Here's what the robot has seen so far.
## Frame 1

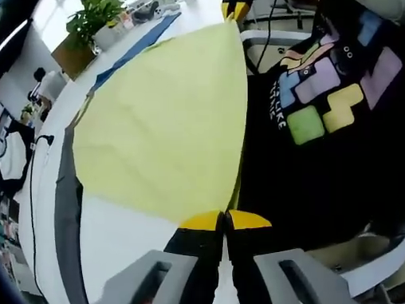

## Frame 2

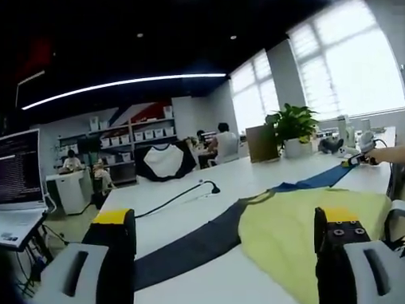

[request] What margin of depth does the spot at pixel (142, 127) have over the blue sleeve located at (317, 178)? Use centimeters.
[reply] The spot at pixel (142, 127) is farther from the camera than the blue sleeve located at (317, 178) by 445.8 centimeters.
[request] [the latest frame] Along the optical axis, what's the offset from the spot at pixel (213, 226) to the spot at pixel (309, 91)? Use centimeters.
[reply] From the viewpoint, the spot at pixel (309, 91) is farther than the spot at pixel (213, 226) by approximately 181.3 centimeters.
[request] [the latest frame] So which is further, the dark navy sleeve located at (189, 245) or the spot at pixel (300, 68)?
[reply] Of the dark navy sleeve located at (189, 245) and the spot at pixel (300, 68), the one farther from the camera is the spot at pixel (300, 68).
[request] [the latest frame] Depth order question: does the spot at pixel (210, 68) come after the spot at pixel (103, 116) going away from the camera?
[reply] No.
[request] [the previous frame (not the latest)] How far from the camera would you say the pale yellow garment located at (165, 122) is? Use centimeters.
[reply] In camera coordinates, the pale yellow garment located at (165, 122) has a depth of 19.8 centimeters.
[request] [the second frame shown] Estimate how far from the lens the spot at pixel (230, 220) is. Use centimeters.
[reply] By my estimate, the spot at pixel (230, 220) is 43.7 centimeters from the camera.
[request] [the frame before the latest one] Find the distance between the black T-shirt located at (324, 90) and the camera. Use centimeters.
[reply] The black T-shirt located at (324, 90) lies at roughly 13.8 centimeters from the camera.
